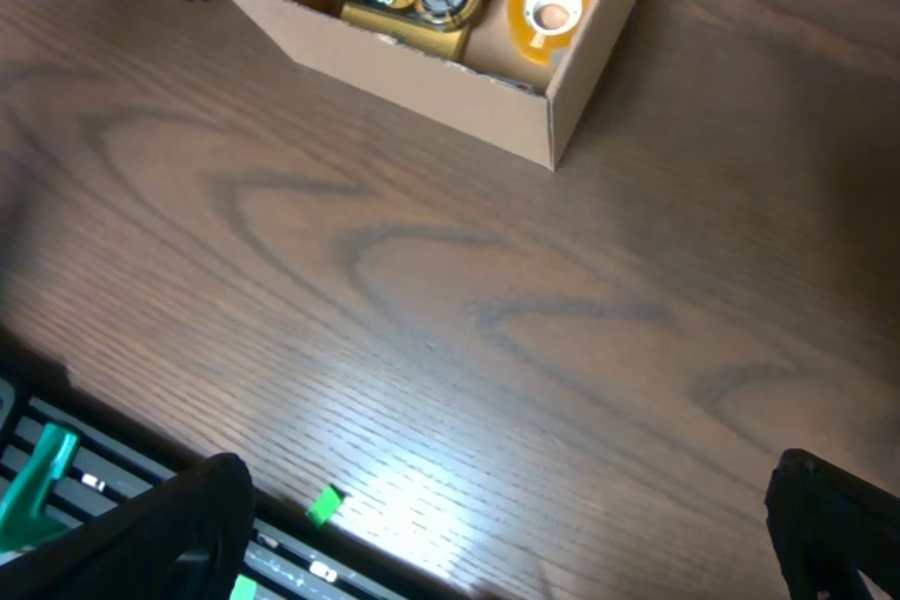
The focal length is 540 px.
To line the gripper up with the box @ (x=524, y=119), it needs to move 10 millimeters right.
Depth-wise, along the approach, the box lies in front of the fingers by 210 millimeters.
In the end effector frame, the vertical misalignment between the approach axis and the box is 40 millimeters up.
